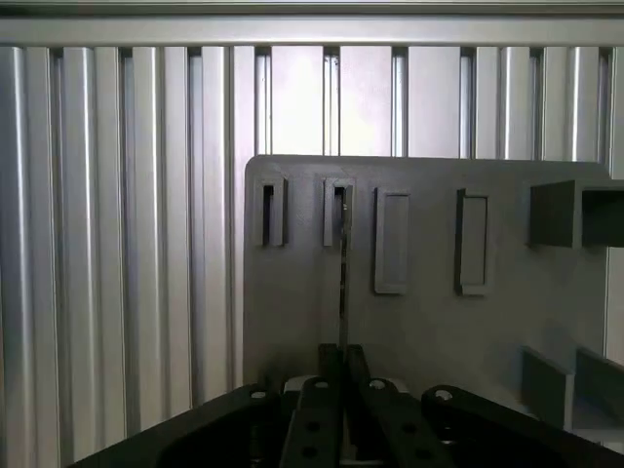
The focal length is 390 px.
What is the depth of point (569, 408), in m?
0.179
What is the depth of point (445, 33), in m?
0.221
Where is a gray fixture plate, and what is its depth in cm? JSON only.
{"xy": [425, 335], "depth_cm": 21.7}
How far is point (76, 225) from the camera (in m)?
0.224
